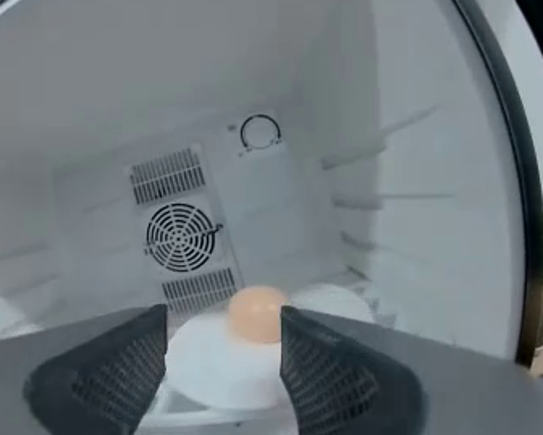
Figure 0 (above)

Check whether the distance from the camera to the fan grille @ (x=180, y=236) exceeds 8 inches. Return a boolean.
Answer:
True
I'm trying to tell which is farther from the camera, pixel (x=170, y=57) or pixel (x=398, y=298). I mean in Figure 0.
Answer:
Looking at pixel (x=170, y=57) and pixel (x=398, y=298), the one further back is pixel (x=398, y=298).
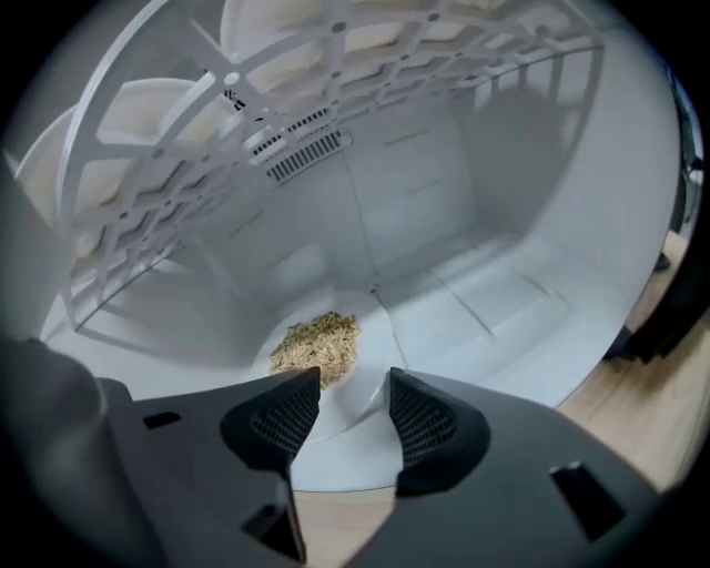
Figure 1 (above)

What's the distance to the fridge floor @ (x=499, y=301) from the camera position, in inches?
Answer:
The z-distance from the camera to the fridge floor @ (x=499, y=301) is 4.4 inches.
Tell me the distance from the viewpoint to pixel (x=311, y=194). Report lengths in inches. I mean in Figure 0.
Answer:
The z-distance from the camera to pixel (x=311, y=194) is 11.0 inches.
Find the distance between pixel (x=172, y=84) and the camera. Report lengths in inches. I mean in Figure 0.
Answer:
The range from the camera to pixel (x=172, y=84) is 6.8 inches.
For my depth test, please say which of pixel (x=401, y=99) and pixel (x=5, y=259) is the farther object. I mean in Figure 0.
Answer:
Comparing how far pixel (x=401, y=99) and pixel (x=5, y=259) are from the camera, the farther is pixel (x=5, y=259).
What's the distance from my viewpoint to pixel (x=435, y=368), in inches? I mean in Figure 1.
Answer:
From the lens, pixel (x=435, y=368) is about 4.0 inches away.
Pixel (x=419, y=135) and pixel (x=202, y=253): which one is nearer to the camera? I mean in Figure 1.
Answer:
Of pixel (x=419, y=135) and pixel (x=202, y=253), the lower depth value goes to pixel (x=419, y=135).
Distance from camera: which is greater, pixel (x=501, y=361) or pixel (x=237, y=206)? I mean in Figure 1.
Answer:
Of the pair pixel (x=501, y=361) and pixel (x=237, y=206), the one farther out is pixel (x=237, y=206).
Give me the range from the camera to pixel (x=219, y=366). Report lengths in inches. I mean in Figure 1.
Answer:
The distance between the lens and pixel (x=219, y=366) is 5.9 inches.
